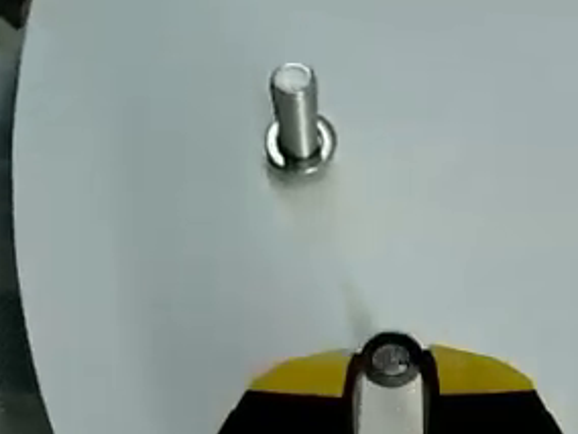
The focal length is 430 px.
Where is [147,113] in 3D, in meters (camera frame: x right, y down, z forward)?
(-0.088, -0.060, 0.249)

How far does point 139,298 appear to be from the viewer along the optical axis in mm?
210

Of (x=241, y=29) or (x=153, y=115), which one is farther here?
(x=241, y=29)

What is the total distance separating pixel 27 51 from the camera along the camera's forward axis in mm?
283

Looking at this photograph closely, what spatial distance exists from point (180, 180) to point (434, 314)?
0.15 m

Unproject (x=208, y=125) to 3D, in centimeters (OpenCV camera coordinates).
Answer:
(-4.7, -5.1, 24.2)

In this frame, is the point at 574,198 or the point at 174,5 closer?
the point at 574,198

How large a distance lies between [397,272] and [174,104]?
0.16m

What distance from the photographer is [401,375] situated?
12.6cm

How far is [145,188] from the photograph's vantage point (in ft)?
0.76

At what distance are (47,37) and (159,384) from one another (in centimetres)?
26.9

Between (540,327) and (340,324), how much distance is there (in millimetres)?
102

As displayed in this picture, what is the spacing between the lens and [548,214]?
207 mm

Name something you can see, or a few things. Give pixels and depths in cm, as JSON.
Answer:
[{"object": "washer", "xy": [391, 361], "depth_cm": 12.6}]

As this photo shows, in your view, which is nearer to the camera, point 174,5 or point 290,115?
point 290,115

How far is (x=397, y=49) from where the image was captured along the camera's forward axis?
0.25 meters

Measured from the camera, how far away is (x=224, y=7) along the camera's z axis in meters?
0.28

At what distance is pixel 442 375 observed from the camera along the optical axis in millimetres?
92
